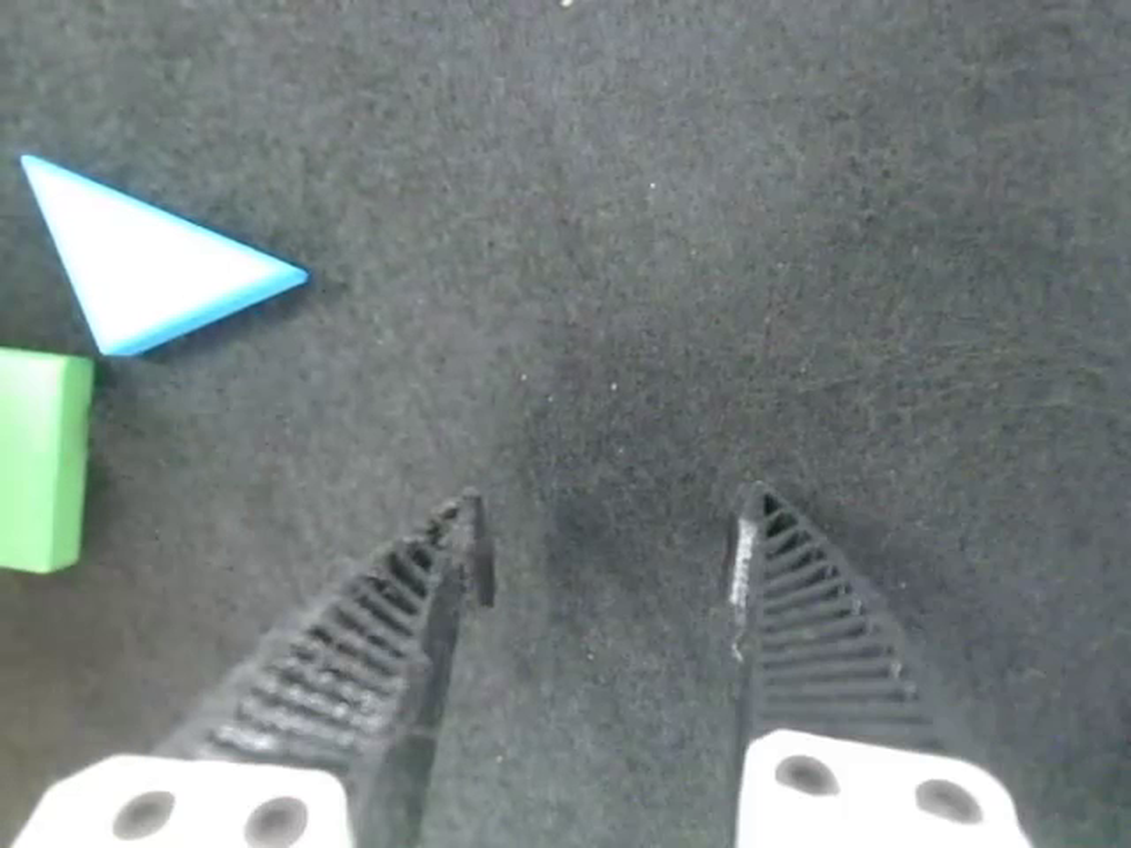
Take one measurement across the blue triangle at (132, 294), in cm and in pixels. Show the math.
True size: about 2.5 cm
Edge pixels: (106, 356), (167, 211)
Size in the image = sqrt((167 - 106)^2 + (356 - 211)^2) = 157 px
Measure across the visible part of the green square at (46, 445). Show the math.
True size: about 3.7 cm
Edge pixels: (46, 354), (46, 573)
Size in the image = 573 - 354 = 219 px
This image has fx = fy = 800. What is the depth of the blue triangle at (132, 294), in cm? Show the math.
Depth = focal length * true size / size in the image = 800 * 2.5 / 157 = 12.7 cm
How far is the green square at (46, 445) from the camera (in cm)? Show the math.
Depth = focal length * true size / size in the image = 800 * 3.7 / 219 = 13.5 cm
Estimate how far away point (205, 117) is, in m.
0.135
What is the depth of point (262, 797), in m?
0.072
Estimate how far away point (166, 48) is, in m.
0.135
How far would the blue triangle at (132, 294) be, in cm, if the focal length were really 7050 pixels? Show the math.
Depth = focal length * true size / size in the image = 7050 * 2.5 / 157 = 112.3 cm
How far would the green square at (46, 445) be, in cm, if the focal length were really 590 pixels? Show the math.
Depth = focal length * true size / size in the image = 590 * 3.7 / 219 = 10.0 cm
